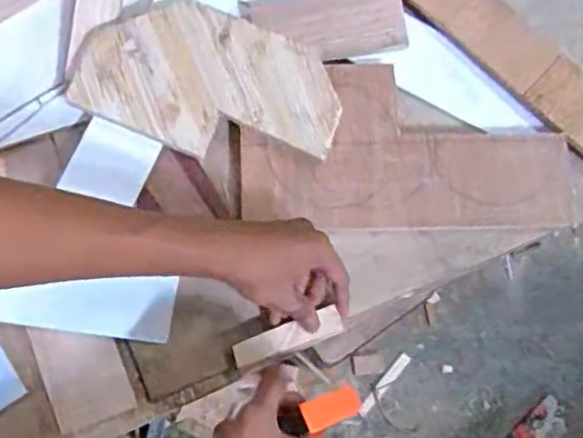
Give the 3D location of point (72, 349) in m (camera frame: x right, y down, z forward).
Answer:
(-0.200, 0.119, 0.595)

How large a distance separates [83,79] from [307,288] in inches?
11.21

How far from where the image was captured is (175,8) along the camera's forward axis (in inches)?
24.36

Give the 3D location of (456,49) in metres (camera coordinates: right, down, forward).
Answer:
(0.157, -0.161, 0.628)

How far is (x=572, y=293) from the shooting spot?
4.585 ft

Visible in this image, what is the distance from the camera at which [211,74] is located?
23.92 inches

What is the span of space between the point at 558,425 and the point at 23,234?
123.3 cm

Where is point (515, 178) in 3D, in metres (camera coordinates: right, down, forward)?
(0.206, -0.037, 0.605)

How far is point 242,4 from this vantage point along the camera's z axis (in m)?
0.655

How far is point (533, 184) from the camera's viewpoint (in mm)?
603

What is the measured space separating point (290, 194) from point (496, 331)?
93.5 centimetres

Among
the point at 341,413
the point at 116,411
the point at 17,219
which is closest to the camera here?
the point at 17,219

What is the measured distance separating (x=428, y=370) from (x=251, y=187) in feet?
2.957

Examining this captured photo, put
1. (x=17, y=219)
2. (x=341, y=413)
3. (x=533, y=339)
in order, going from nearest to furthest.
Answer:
(x=17, y=219)
(x=341, y=413)
(x=533, y=339)

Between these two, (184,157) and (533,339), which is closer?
(184,157)

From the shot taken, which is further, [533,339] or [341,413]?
[533,339]

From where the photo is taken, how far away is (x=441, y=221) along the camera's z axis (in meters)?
0.597

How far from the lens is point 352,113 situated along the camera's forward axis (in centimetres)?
62.2

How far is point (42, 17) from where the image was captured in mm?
646

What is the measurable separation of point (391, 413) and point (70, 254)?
1073mm

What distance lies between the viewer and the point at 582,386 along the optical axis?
1.358 metres

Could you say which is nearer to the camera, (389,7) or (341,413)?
(341,413)

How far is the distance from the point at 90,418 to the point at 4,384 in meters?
0.083
